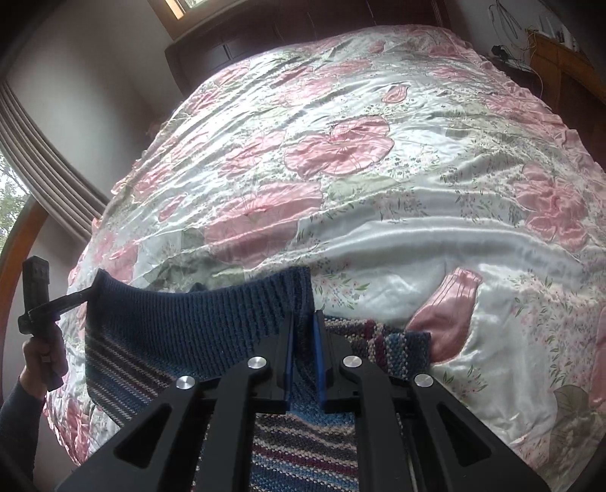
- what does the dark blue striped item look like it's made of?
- It looks like knitted yarn, possibly wool.
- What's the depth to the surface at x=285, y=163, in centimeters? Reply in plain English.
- 43.4 cm from the camera.
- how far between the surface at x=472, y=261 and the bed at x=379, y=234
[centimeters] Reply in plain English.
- Somewhere around 10.8 cm.
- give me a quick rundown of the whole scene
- A bed with a shiny floral cover fills most of the view, with a dark headboard at the far end and a curtain by a window on the left. A striped knitted item lies at the near end, with black gripper jaws in front of it. At the left, a hand holds another black gripper that is pinching a corner of the knit.
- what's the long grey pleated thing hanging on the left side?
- a curtain
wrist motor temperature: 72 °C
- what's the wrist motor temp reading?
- 72 °C
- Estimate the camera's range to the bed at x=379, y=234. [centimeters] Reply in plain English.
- Close to 24.8 cm.
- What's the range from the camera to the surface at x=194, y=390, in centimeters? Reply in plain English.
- Close to 6.3 cm.
